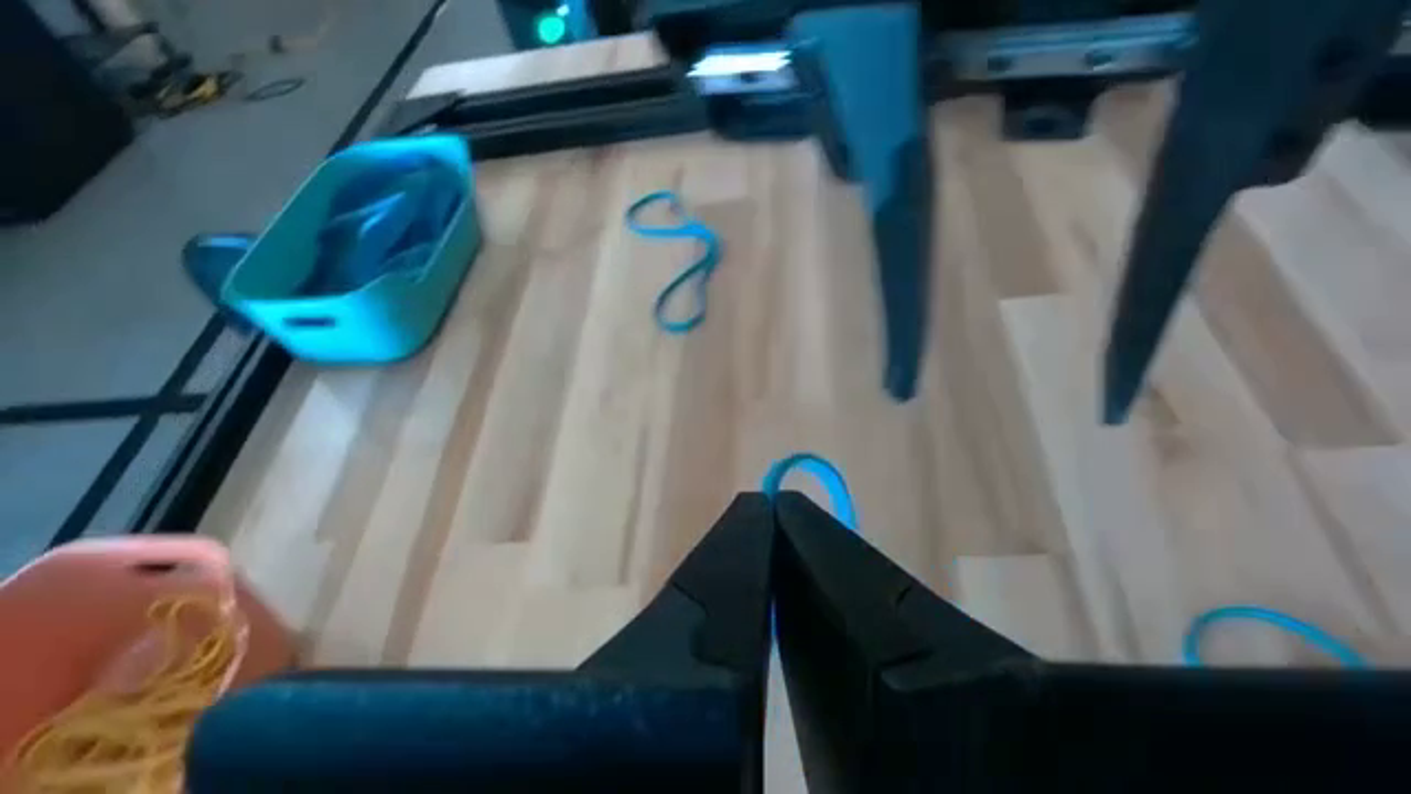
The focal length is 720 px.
Q1. Based on this photo, what's the distance between the orange basket seen at <80, 596> and the teal basket seen at <364, 327>?
A1. Roughly 16.8cm.

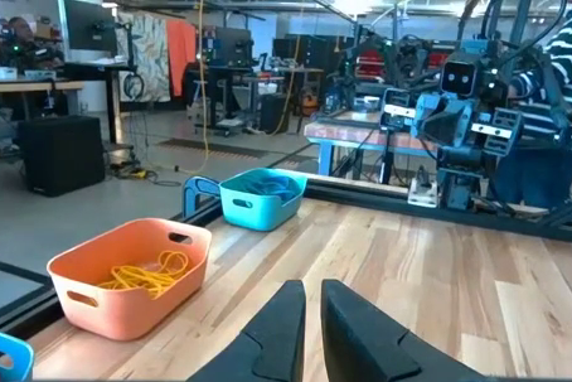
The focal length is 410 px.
Q2. Based on this photo, what's the distance between the orange basket seen at <117, 314> and the teal basket seen at <268, 185>?
A2. Roughly 42.3cm.

